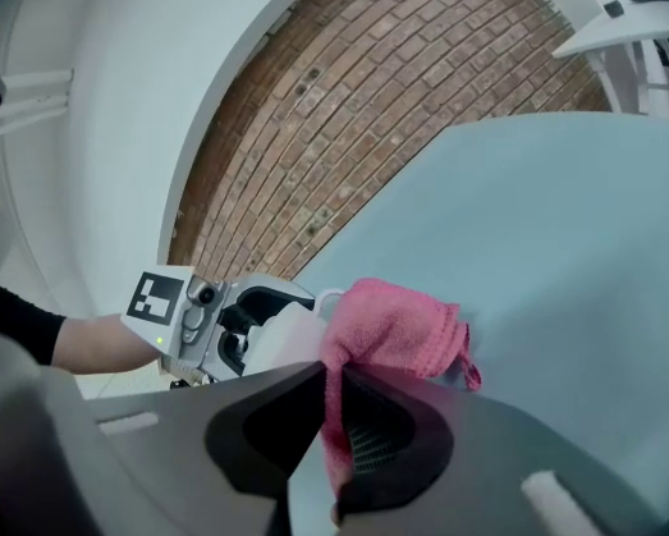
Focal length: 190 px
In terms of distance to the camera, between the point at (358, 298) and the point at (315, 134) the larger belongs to the point at (315, 134).
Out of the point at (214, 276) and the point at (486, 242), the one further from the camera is the point at (214, 276).
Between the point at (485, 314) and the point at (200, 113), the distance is eight hundred fifty-seven millimetres.
